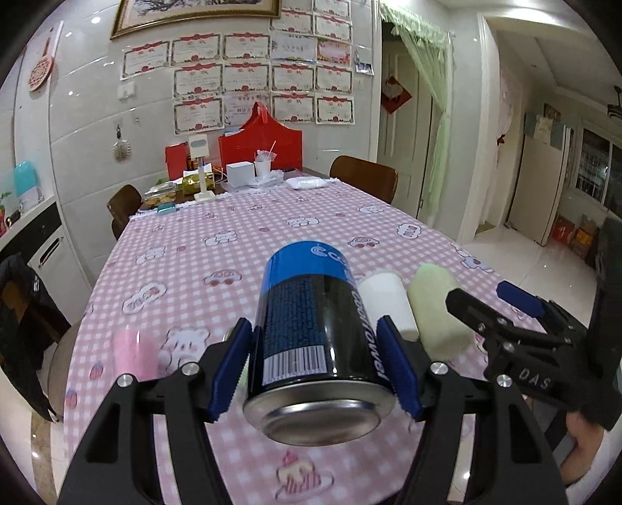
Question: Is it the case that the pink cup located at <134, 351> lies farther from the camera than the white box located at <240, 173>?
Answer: No.

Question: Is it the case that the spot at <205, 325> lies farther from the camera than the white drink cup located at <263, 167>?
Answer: No.

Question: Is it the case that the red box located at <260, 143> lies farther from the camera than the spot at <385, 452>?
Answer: Yes.

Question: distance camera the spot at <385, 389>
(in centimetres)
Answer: 8.0 centimetres.

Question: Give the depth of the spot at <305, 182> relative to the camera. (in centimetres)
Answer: 84.2 centimetres.

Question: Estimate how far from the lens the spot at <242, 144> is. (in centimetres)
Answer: 99.2 centimetres.

